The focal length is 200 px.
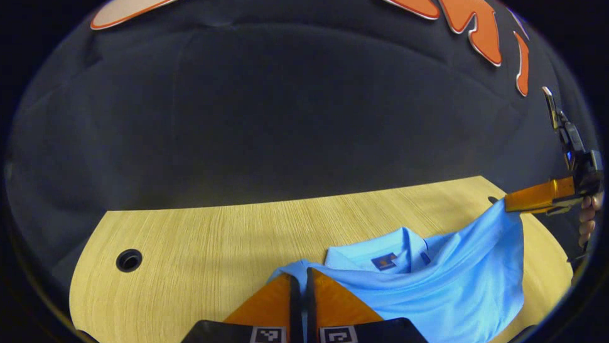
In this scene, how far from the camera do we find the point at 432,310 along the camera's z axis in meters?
0.156

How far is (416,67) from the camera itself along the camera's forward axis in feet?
0.702

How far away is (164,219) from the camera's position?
30.3cm

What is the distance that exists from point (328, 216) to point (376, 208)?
3.90 inches

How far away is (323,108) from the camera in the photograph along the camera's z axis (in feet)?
0.782

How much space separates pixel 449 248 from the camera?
22.2 centimetres

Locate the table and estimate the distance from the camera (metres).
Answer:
(196,255), 0.249 metres

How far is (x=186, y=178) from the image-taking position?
26.0cm

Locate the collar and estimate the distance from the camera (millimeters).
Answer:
[384,255], 263 millimeters

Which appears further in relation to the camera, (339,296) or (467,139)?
(467,139)

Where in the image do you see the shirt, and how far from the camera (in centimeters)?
(453,288), 17.4 centimeters

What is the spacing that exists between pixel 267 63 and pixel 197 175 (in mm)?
196

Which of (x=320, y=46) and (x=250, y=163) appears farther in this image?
(x=250, y=163)

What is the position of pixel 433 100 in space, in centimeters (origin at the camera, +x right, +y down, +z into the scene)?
(20.6, -13.3, 25.7)

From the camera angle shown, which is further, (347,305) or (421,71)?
(421,71)

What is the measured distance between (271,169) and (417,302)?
0.965ft

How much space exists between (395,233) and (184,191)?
0.352 meters

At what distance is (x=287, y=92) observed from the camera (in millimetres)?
215

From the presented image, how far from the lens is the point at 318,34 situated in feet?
0.561

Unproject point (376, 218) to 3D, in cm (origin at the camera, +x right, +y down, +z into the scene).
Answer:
(13.2, 9.7, 34.1)
